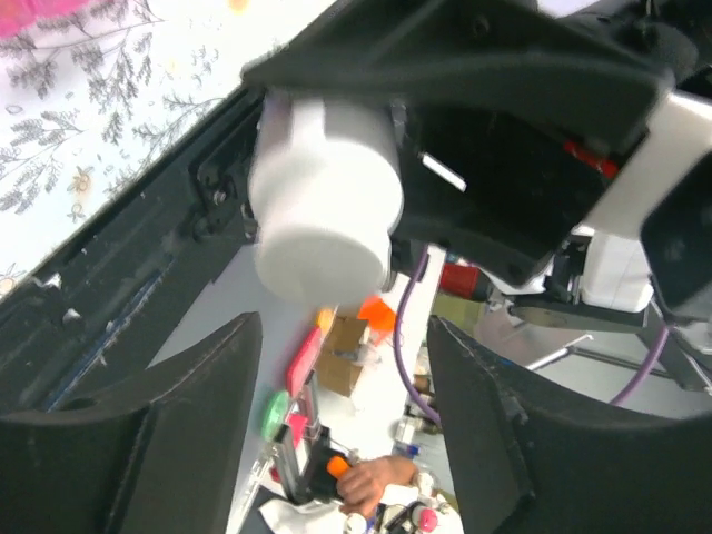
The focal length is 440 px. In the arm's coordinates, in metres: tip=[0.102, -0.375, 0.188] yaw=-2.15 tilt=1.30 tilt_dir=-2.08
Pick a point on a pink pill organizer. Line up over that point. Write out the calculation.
Pink pill organizer: at (18, 19)
Spot straight below the gripper: left of the picture
Offset right in the picture: about 0.052 m
Offset up in the picture: about 0.069 m
Picture right, in the arm's axes = (cos(yaw), sin(yaw)) = (cos(-2.15), sin(-2.15)) = (-0.547, -0.837)
Picture up, in the arm's axes = (-sin(yaw), cos(yaw)) = (0.837, -0.547)
Move = offset right * picture right + offset up * picture up = 0.052 * (-0.547, -0.837) + 0.069 * (0.837, -0.547) = (0.029, -0.081) m
Target = tip + move = (0.102, -0.375) + (0.029, -0.081) = (0.131, -0.456) m
Length of the move = sqrt(0.029^2 + (-0.081)^2) = 0.086 m
Lined up before moving (within 0.02 m)? 0.086 >= 0.02, so no
